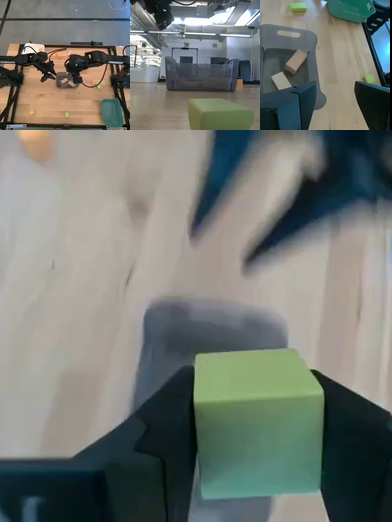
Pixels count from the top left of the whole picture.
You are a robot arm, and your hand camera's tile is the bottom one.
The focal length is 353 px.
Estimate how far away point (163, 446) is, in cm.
6.3
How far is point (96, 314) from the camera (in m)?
0.404
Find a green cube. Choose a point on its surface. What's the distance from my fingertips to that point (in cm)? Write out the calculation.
Where the fingertips would meet: at (243, 386), depth ≈ 10.9 cm
Green cube: at (257, 415), depth ≈ 8.0 cm
Forward = object depth - fingertip depth = 8.0 - 10.9 = -2.9 cm
Right of the fingertips ≈ 0.0 cm
Down from the fingertips ≈ 0.2 cm
Straight-line distance = √(forward² + right² + down²) = √((-2.9)² + 0.0² + 0.2²) = 2.9 cm
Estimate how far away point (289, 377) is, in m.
0.087
